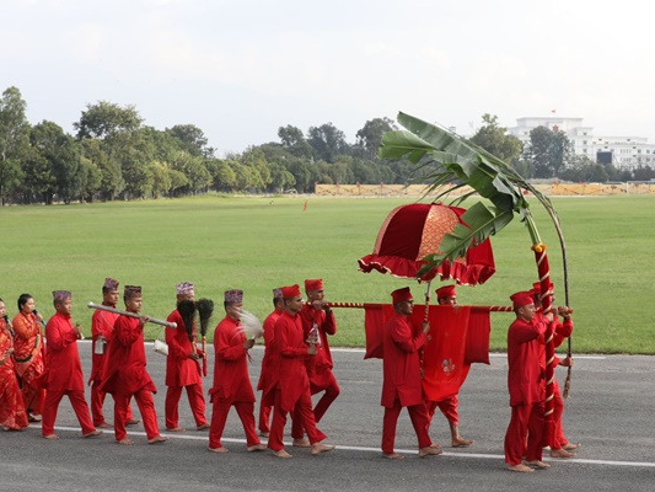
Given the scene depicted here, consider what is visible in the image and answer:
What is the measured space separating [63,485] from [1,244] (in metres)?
42.8

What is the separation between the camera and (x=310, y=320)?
1240cm

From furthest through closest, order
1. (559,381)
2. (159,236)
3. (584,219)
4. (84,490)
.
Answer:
(584,219) → (159,236) → (559,381) → (84,490)

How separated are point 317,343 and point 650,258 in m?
29.7

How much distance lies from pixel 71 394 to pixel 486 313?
496 cm

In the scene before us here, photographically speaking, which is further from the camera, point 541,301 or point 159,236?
point 159,236

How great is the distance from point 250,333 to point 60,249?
1471 inches

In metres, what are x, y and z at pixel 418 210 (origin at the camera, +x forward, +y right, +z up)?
(11.75, 0.98, 0.38)

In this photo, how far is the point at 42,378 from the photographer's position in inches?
523

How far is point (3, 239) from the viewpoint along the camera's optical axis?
181 ft

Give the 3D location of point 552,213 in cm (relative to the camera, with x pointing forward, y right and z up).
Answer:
(1074, 221, 32)

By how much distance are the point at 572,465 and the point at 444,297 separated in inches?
92.3

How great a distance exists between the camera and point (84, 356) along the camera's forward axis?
1917 centimetres

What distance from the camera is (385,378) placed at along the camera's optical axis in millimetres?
11813

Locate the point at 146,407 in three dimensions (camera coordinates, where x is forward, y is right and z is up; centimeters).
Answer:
(1252, -208, -186)

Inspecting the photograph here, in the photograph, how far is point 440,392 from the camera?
11.9m

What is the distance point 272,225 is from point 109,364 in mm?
53229

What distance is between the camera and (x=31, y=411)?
14042 mm

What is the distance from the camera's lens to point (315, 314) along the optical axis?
40.6ft

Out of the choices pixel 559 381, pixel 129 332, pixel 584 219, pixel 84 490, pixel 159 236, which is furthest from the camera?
pixel 584 219

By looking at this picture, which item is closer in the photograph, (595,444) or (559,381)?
(595,444)

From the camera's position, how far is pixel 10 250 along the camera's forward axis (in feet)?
156

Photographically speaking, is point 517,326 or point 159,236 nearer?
point 517,326
